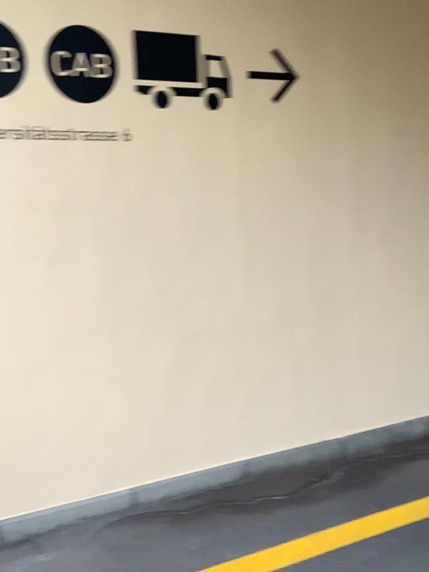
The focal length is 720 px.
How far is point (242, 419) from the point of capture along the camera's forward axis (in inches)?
146

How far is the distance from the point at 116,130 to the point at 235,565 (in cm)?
192

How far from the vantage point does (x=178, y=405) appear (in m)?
3.52

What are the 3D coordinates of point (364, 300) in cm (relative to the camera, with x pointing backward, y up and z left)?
(-399, -8, -83)

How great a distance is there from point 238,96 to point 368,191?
93 cm

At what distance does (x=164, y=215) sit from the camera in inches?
133

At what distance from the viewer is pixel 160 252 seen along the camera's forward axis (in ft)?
11.2

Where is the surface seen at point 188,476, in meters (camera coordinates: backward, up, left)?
(-3.58, -0.94, 0.13)

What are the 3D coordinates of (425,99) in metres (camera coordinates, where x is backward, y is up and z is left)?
(-4.04, 1.04, -1.19)

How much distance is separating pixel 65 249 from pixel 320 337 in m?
1.47

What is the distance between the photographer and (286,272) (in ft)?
12.3

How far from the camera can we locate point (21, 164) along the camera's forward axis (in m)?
3.07

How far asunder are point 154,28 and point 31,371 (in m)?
1.64

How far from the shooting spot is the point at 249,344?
3671mm

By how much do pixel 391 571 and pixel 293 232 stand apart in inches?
66.6

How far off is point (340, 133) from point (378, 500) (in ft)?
6.10

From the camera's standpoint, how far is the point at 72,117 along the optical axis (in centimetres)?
315

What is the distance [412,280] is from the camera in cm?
413
